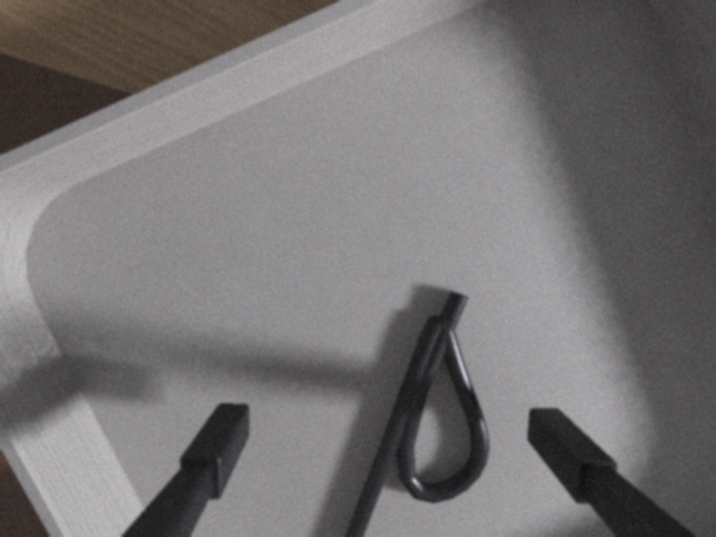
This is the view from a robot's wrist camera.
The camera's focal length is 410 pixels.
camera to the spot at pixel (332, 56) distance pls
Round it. About 5 in.
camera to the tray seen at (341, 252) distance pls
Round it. About 5 in.
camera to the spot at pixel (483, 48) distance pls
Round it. About 5 in.
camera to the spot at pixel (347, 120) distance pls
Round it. About 5 in.
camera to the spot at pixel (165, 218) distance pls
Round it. About 5 in.
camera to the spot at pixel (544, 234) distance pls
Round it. About 5 in.
